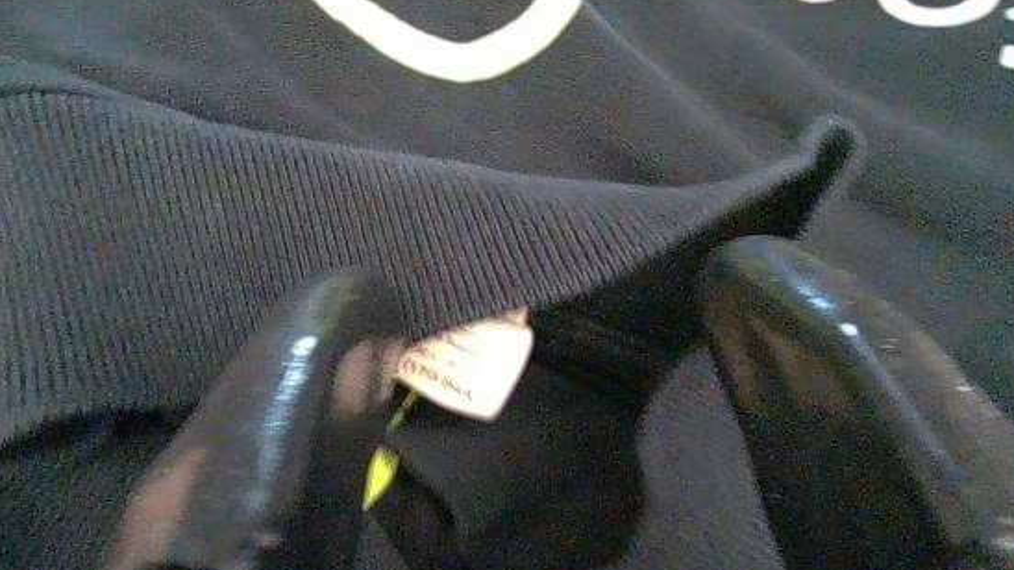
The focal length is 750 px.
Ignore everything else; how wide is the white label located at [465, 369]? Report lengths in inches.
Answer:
For the white label located at [465, 369], the width is 0.5 inches.
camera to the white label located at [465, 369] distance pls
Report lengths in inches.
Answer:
The camera is separated from the white label located at [465, 369] by 4.3 inches.
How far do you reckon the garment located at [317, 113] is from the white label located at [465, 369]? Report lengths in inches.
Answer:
The vector from the garment located at [317, 113] to the white label located at [465, 369] has a length of 2.4 inches.
